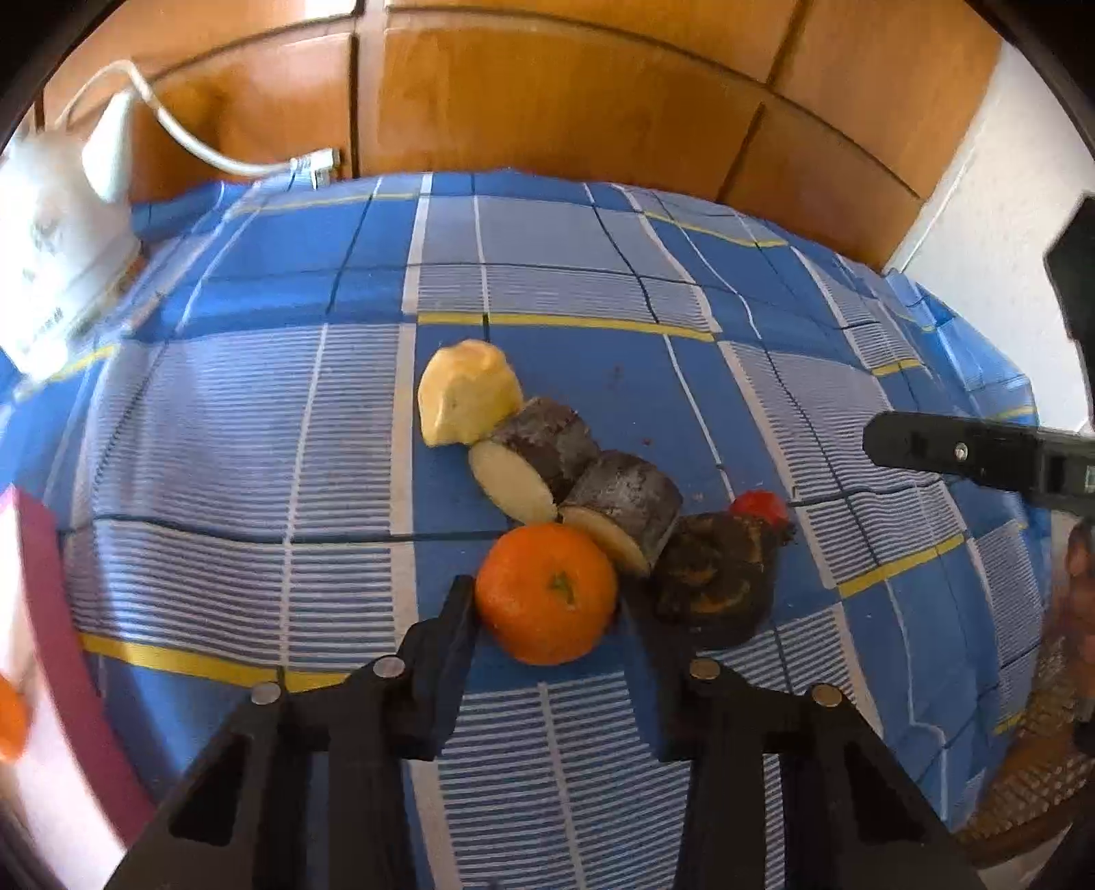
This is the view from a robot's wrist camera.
**Is the width of the cut chunk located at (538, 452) larger than 2 inches? True or false?**
false

**where is the cut chunk located at (538, 452) relative to the small pale fruit located at (469, 391) in camera left/right, up/down, forward/back terms? In inches, please.**
right 0.9 inches / down 0.8 inches / back 0.4 inches

